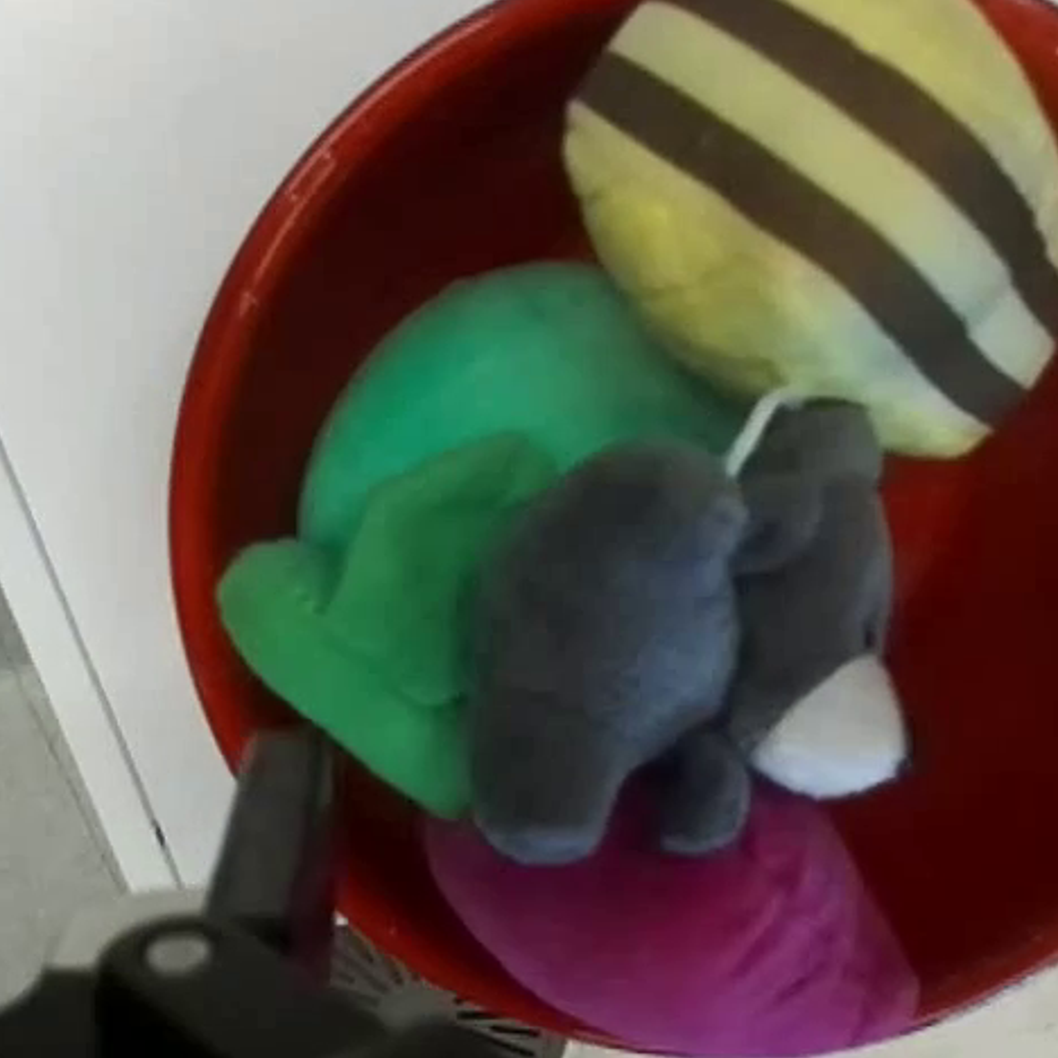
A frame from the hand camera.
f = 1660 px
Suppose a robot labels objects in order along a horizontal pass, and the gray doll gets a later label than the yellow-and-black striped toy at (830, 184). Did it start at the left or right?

Right

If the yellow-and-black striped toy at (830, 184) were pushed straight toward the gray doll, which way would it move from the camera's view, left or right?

Left

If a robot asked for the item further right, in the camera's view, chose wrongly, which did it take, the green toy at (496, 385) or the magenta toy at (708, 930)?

The green toy

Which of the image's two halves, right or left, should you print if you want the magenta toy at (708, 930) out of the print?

Left

